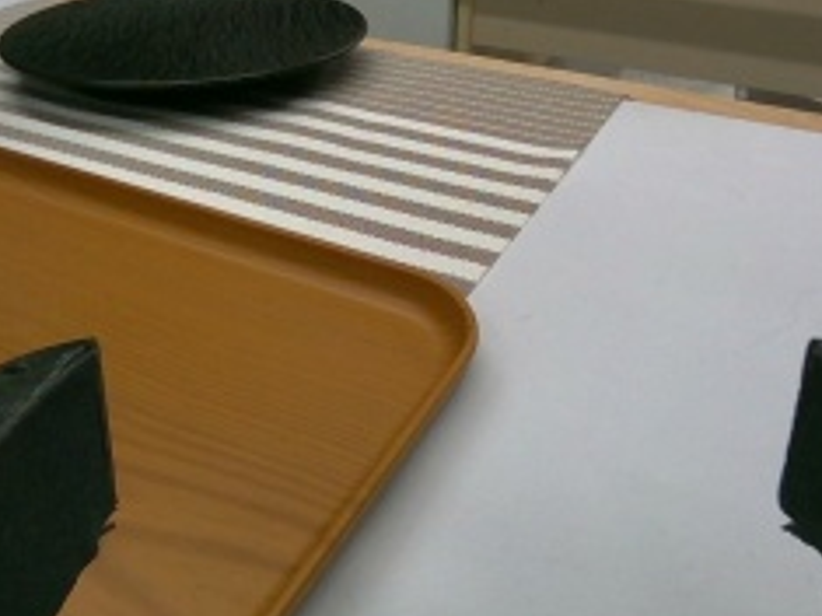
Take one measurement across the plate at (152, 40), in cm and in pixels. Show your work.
True span: about 20.0 cm
Edge pixels: (1, 40), (358, 40)
Span in the image = 358 - 1 = 357 px
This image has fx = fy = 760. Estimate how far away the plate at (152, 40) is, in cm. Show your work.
Depth = focal length * true span / span in the image = 760 * 20.0 / 357 = 42.6 cm
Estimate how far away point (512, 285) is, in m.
0.262
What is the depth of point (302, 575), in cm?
15.1
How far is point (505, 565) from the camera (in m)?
0.169
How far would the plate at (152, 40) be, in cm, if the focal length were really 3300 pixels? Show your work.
Depth = focal length * true span / span in the image = 3300 * 20.0 / 357 = 184.9 cm
